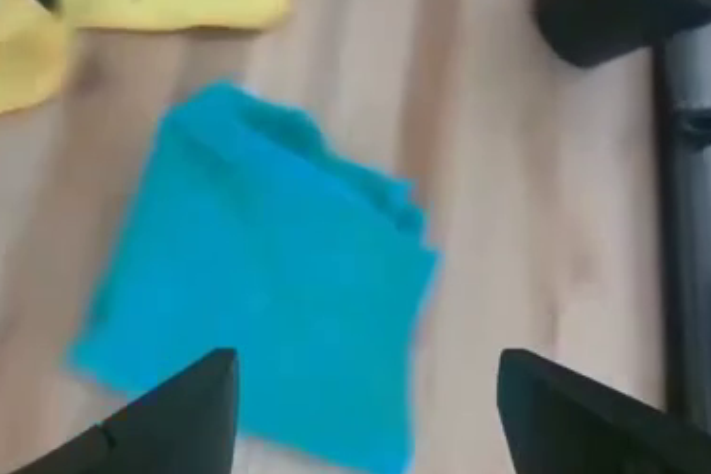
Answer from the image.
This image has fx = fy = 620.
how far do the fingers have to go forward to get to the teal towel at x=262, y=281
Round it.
~0.17 metres
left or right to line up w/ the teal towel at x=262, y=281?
left
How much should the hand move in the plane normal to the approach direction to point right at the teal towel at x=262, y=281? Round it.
0.03 metres to the left; 0.05 metres down
